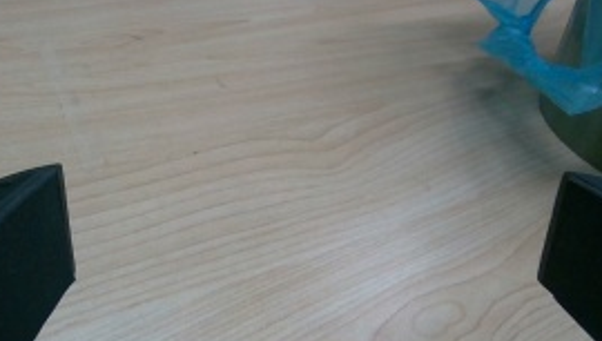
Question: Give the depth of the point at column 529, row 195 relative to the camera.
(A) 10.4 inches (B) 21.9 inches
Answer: A

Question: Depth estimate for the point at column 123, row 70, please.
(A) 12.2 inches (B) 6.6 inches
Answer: A

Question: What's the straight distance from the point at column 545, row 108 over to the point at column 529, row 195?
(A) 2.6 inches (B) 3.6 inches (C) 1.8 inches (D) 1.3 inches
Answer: B

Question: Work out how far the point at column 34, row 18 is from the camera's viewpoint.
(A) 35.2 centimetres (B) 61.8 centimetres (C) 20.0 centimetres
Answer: A

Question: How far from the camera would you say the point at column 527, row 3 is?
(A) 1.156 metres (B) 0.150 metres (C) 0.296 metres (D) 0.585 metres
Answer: C

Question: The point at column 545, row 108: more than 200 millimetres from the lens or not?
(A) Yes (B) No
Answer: A

